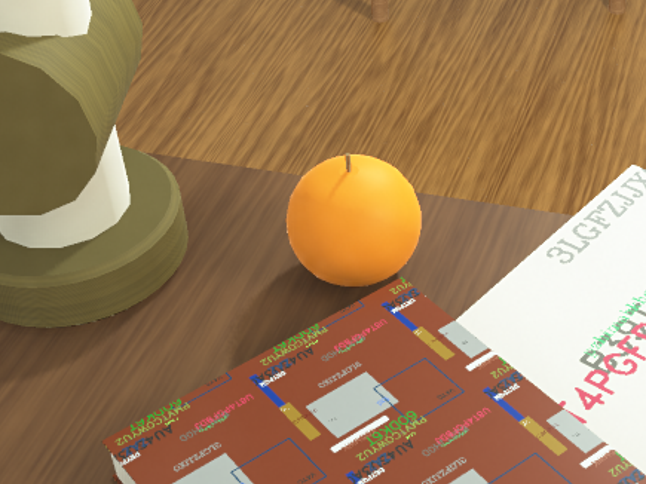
Less than 90 cm between the lens and the point at (207,477)?
Yes.
How far from the camera would you say the point at (401,483) is, in cm?
54.2
how much further is the point at (367,129) than the point at (126,42) from the cam
[cm]
120.1
Which of the point at (400,79) and the point at (370,229) is at the greater distance from the camera?
point at (400,79)
